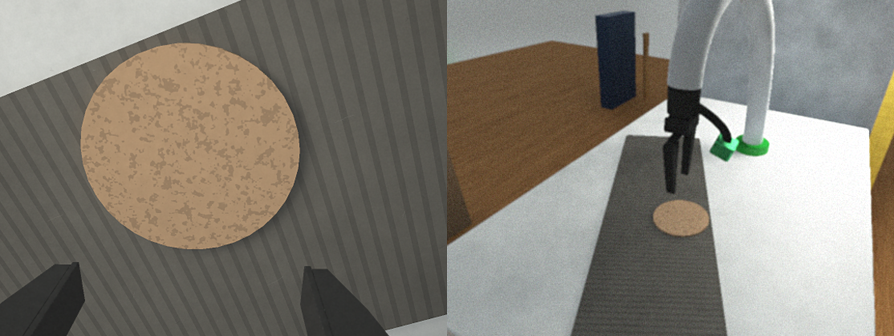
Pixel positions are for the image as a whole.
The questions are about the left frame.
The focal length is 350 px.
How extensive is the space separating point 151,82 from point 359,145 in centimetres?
10.2

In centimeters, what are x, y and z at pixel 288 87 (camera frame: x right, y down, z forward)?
(3.0, -3.6, 15.9)

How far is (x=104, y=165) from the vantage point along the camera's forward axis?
0.17 m

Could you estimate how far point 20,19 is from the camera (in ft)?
0.50

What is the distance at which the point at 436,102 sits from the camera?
0.16 metres

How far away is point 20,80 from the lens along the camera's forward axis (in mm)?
163

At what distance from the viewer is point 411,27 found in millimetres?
148

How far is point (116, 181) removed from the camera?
0.573ft

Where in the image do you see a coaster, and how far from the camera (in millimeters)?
(190, 145), 167 millimeters

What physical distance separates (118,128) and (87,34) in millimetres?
43

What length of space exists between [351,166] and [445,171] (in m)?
0.05

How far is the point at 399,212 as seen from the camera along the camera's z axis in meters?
0.18

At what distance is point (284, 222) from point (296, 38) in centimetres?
9.2

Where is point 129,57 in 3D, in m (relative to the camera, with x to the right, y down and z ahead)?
(-0.042, -0.049, 0.156)

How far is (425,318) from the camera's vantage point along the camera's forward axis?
21.0 cm
